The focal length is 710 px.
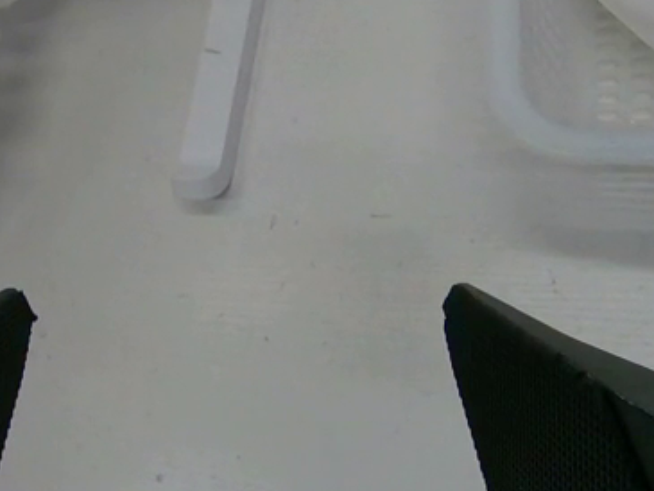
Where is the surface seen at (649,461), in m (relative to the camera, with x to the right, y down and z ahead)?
(0.035, 0.023, 0.082)

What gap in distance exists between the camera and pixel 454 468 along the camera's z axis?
1.192ft

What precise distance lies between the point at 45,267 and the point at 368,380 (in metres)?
0.228

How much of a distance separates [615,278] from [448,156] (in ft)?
0.342

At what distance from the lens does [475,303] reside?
137mm

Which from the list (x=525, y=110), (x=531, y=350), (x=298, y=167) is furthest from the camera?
(x=298, y=167)

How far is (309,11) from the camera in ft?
1.458

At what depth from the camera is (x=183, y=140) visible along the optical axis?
42.5cm

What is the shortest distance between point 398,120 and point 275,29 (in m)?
0.107

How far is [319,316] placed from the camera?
15.66 inches

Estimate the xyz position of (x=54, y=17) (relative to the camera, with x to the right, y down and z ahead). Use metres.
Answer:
(-0.206, -0.173, 0.505)

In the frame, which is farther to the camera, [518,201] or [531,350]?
[518,201]

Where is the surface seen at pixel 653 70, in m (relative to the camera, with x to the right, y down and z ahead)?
(0.166, -0.090, 0.376)

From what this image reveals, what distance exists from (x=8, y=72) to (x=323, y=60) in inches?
9.87

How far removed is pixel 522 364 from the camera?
4.54 inches

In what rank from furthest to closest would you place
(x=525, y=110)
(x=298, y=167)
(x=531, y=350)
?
(x=298, y=167) → (x=525, y=110) → (x=531, y=350)

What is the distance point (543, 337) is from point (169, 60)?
40.3 cm

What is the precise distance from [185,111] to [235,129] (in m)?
0.046

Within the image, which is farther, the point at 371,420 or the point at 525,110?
the point at 371,420

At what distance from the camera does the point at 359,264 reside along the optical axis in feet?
1.307

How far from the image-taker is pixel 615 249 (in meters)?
0.365

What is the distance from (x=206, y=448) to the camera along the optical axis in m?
0.398

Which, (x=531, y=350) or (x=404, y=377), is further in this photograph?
(x=404, y=377)
